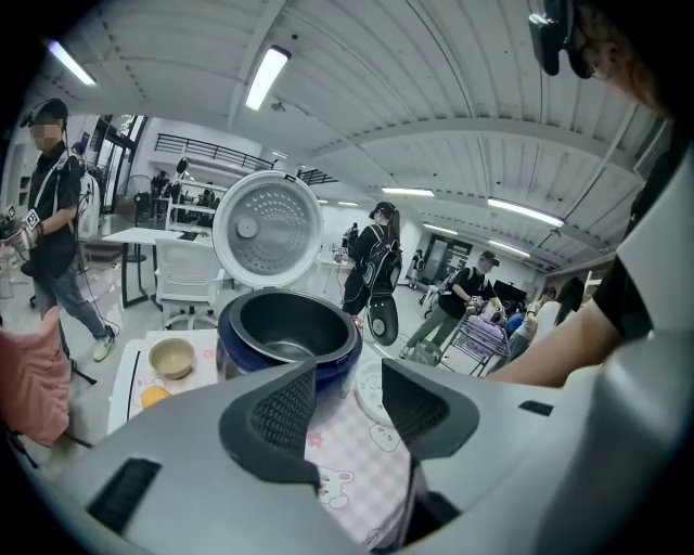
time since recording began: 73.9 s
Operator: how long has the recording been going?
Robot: it's been going for 73.9 seconds.
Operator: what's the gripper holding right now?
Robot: nothing, its jaws are open and look empty.
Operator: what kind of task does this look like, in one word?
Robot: cooking
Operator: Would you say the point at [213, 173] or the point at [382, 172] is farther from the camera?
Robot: The point at [382, 172].
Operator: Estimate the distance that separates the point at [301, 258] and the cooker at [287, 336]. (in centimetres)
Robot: 21.3 centimetres.
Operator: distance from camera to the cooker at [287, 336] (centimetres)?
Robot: 40.5 centimetres.
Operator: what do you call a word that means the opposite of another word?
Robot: it's called an antonym.
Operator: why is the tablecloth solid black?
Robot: it isn't black, it's a pale pink and white check with cute cartoon prints.
